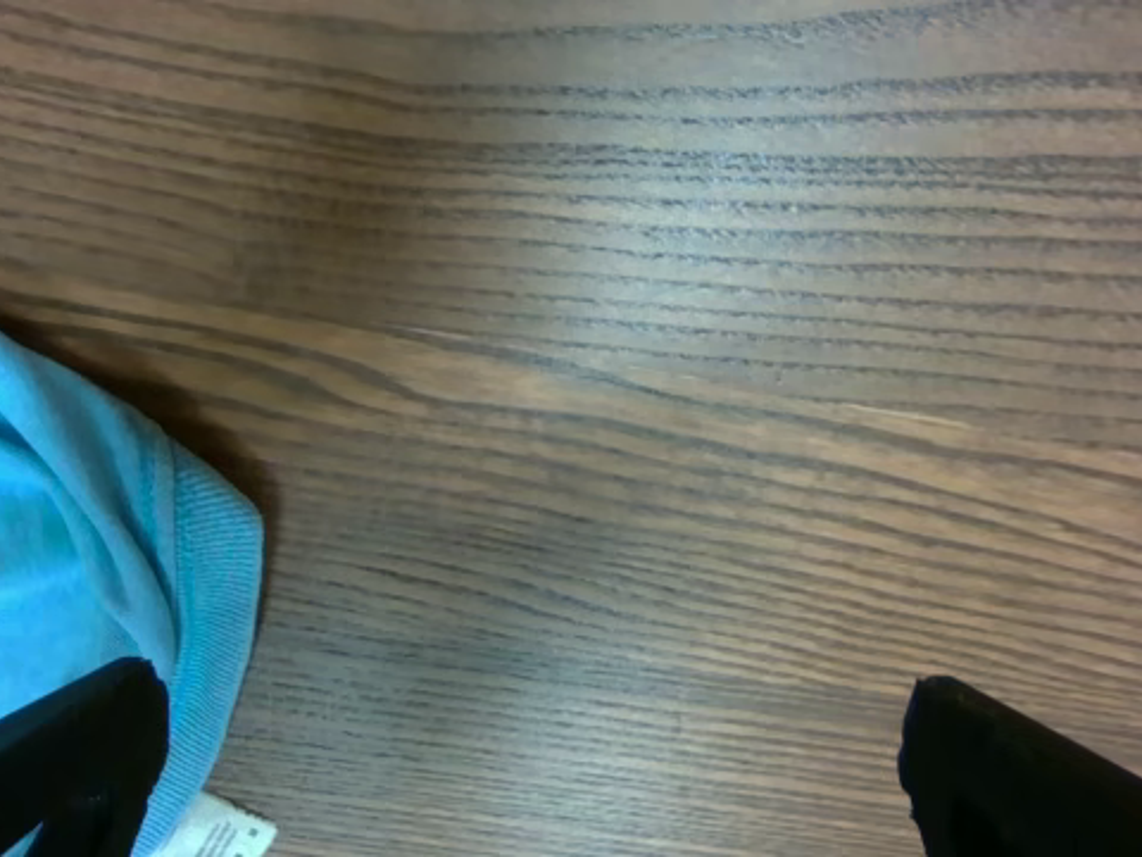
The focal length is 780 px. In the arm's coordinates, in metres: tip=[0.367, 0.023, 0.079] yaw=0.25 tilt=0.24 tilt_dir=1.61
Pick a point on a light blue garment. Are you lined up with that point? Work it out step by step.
Light blue garment: at (17, 546)
Spot straight below the gripper: (515, 493)
Offset right in the image ~ -0.111 m
Offset up in the image ~ -0.009 m
Image right, in the arm's axes = (cos(yaw), sin(yaw)) = (cos(0.25), sin(0.25)) = (0.969, 0.247)
Image up, in the arm's axes = (-sin(yaw), cos(yaw)) = (-0.247, 0.969)
Move = offset right * image right + offset up * image up = -0.111 * (0.969, 0.247) + (-0.009) * (-0.247, 0.969) = (-0.105, -0.036) m
Target = tip + move = (0.367, 0.023) + (-0.105, -0.036) = (0.262, -0.013) m
Length of the move = sqrt((-0.105)**2 + (-0.036)**2) = 0.111 m
Lined up (within 0.02 m)? 0.111 >= 0.02, so no
